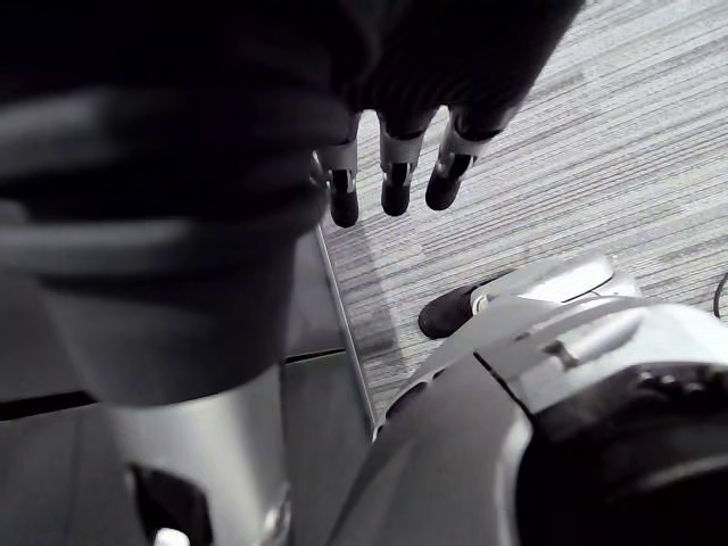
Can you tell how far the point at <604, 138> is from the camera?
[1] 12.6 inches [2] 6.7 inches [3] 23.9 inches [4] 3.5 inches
[3]
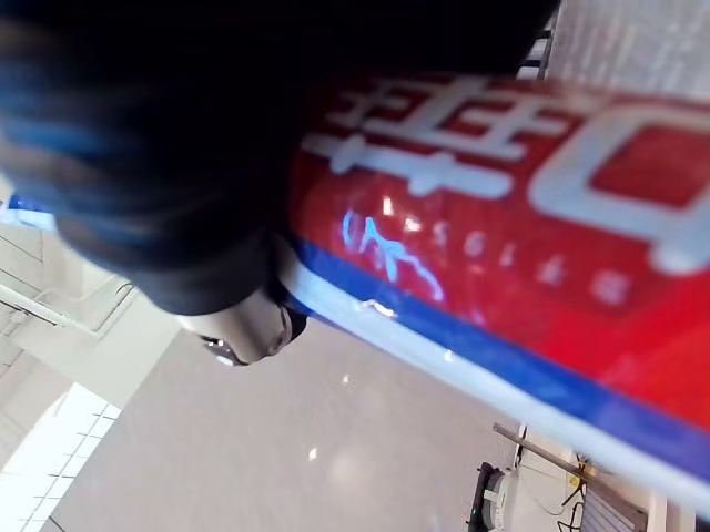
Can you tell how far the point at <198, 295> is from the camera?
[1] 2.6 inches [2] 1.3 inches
[1]
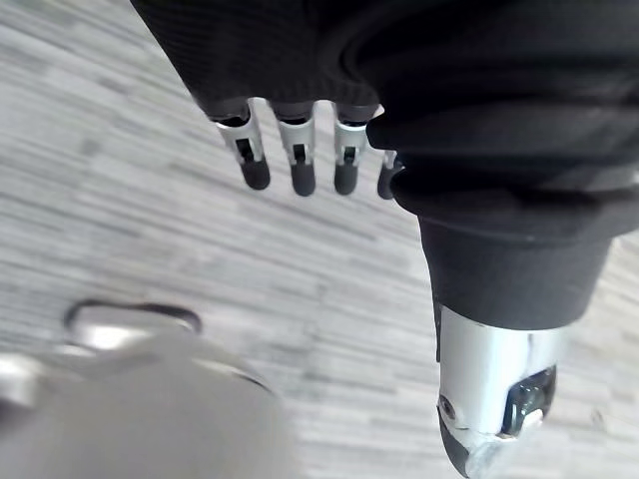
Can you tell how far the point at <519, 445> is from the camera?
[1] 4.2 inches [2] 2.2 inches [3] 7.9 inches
[1]
